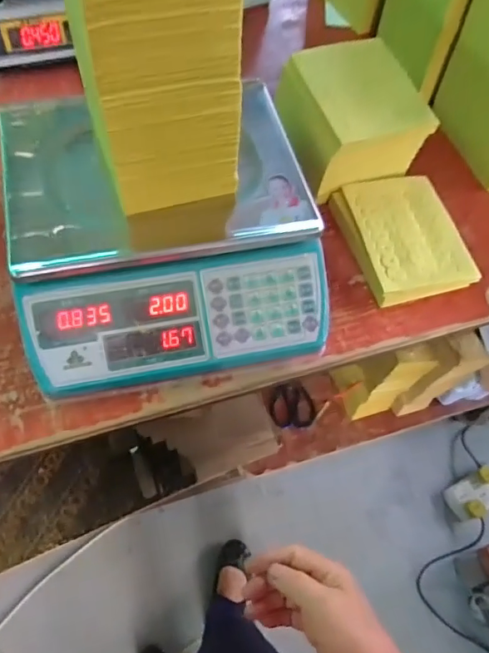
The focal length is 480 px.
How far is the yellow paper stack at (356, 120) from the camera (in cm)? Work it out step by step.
Edges: (329, 44), (384, 177)
Physical size ≈ 17.5 cm
Apparent size = √((384 - 329)² + (177 - 44)²) = 144 px
Distance from the camera = focal length · physical size / apparent size = 480 · 17.5 / 144 = 58.3 cm
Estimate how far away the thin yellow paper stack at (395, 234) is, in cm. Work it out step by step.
Edges: (375, 180), (433, 296)
Physical size ≈ 15.4 cm
Apparent size = √((433 - 375)² + (296 - 180)²) = 130 px
Distance from the camera = focal length · physical size / apparent size = 480 · 15.4 / 130 = 56.9 cm
